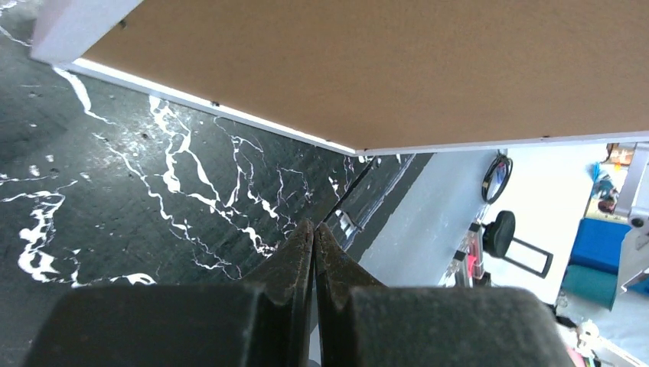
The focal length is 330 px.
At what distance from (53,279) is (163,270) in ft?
0.263

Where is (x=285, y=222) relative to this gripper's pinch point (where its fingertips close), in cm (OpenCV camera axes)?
(-3.7, 2.6, 24.8)

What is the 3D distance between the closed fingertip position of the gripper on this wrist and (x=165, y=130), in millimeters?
184

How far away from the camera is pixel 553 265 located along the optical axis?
7.408ft

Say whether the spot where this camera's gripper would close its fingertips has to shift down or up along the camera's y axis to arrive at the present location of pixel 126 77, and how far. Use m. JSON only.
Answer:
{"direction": "up", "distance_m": 0.096}

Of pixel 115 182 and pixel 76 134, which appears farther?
pixel 115 182

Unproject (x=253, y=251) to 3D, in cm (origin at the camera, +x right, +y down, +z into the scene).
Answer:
(-7.2, 7.3, 36.9)

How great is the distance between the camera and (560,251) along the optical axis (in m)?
2.287

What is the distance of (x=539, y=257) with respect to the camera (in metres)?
2.127

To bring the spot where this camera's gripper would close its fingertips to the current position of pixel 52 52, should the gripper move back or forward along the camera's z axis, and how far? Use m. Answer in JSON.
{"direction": "forward", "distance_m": 0.043}

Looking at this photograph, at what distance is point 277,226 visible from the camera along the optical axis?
388 mm

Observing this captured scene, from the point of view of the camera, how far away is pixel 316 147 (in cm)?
40.8

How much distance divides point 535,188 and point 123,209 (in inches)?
114.37

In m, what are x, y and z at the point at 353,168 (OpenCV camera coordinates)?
(0.049, -0.026, 0.471)

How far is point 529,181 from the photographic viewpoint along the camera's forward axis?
8.407 feet

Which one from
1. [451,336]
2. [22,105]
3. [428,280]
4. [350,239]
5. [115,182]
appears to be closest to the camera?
[451,336]

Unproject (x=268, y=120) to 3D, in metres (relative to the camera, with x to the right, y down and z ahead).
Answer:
(-0.050, -0.065, 0.326)

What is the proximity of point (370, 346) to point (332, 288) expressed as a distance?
4.6cm

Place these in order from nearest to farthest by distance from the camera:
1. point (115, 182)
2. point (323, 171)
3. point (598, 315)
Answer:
point (115, 182), point (323, 171), point (598, 315)

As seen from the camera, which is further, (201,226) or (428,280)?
(428,280)

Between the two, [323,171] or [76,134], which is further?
[323,171]

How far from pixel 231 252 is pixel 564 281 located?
9.264 ft

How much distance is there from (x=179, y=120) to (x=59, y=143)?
0.085 m

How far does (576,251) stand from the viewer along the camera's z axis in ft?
7.780

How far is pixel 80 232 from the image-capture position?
241mm

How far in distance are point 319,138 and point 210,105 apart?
13.9cm

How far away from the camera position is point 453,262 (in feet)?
3.020
